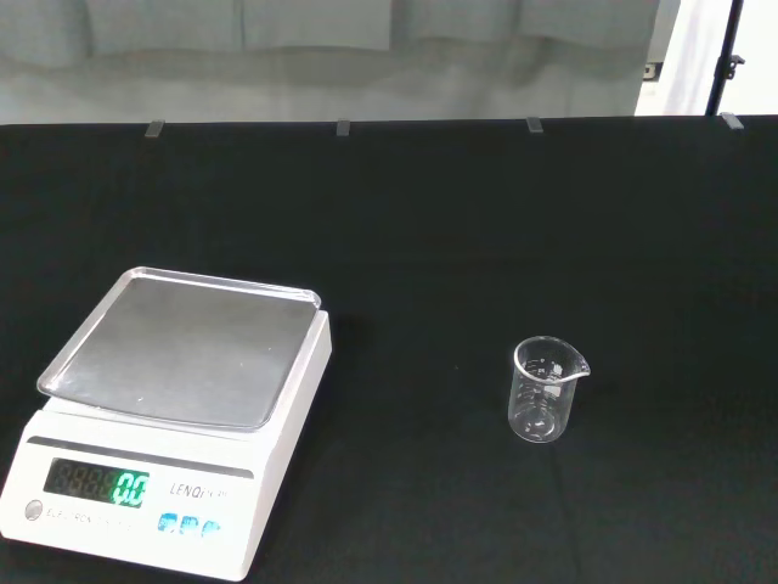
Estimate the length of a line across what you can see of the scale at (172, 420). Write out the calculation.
Actual size ~ 24.8 cm
Edge pixels: (118, 560), (214, 278)
Size in the image = sqrt((214 - 118)**2 + (560 - 278)**2) = 298 px
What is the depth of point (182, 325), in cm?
62.7
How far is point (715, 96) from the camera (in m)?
1.31
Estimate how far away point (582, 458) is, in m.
0.61
